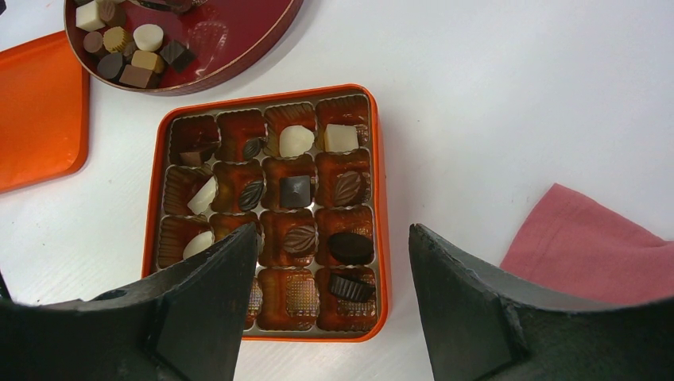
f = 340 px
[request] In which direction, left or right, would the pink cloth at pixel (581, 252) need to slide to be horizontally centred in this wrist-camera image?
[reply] Left.
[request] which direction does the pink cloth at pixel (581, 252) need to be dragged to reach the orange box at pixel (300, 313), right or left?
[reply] Left.
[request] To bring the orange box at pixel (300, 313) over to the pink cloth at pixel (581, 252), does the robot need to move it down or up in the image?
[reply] Up.
